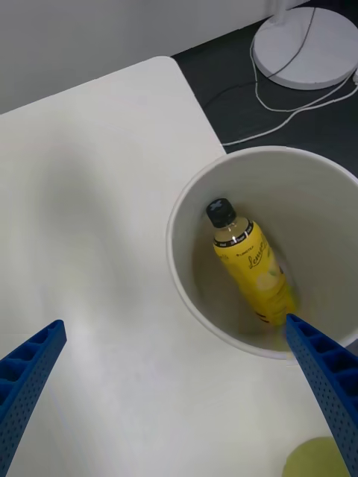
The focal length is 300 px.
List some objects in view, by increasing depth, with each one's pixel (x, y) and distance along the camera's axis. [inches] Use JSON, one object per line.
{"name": "yellow lemon drink bottle", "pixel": [239, 243], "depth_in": 13.7}
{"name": "white bucket", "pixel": [305, 203], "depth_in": 13.9}
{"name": "green round object", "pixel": [319, 457], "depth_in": 15.2}
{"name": "white cable", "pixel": [333, 91], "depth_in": 58.7}
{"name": "white round lamp base", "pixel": [328, 55], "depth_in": 59.8}

